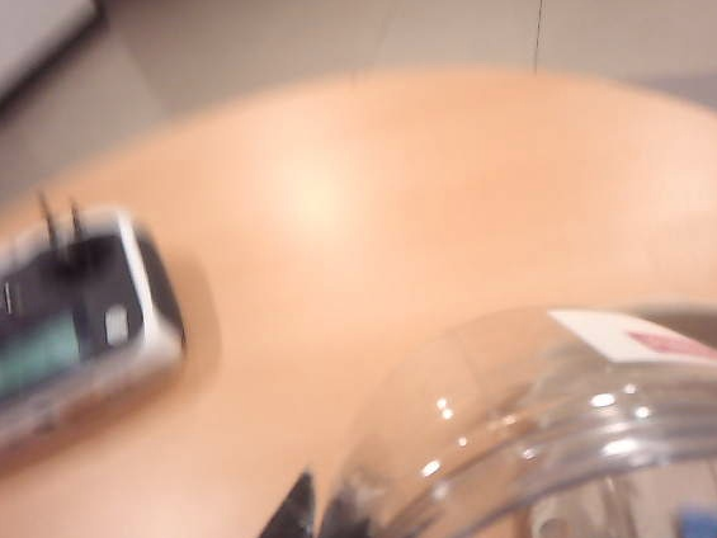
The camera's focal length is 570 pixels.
Tell me how much more distant the spot at 281,108 is than the spot at 292,386.
a) 0.23 m
b) 0.13 m
c) 0.08 m
-> a)
Tell me how much more distant the spot at 42,31 is than the spot at 407,4.
a) 0.14 m
b) 0.51 m
c) 0.27 m
-> b)
Tell me how much more distant the spot at 338,5 is than the spot at 303,80.
a) 0.41 m
b) 0.65 m
-> a)
Estimate the distance from the camera to the spot at 293,118.
a) 0.98 m
b) 0.56 m
-> b)
distance from the spot at 292,386 to the spot at 338,5?
a) 2.77 m
b) 4.79 m
-> a)
